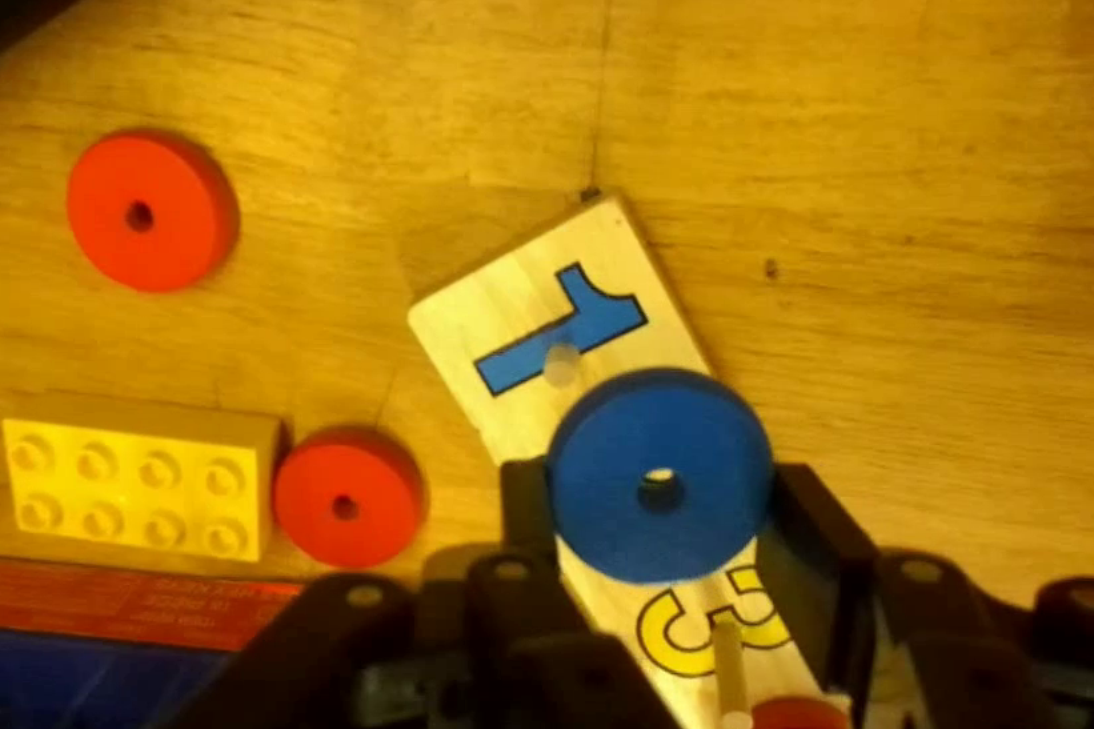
Operator: Before I do anything, I need to know how wide the yellow block at pixel (149, 483) is. Report lengths in centimeters. Answer in JSON.
Robot: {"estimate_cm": 3.5}
Operator: Before I do anything, I need to know how wide the orange disc at pixel (149, 203) is. Report lengths in centimeters. Answer in JSON.
Robot: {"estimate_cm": 3.8}
Operator: how long the yellow block at pixel (149, 483) is? Report lengths in centimeters. Answer in JSON.
Robot: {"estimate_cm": 6.4}
Operator: the depth at the orange disc at pixel (149, 203)? Report lengths in centimeters. Answer in JSON.
Robot: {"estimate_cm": 21.6}
Operator: Say which is nearer to the lens: the yellow block at pixel (149, 483) or the blue circle. Answer in JSON.
Robot: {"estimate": "blue circle"}
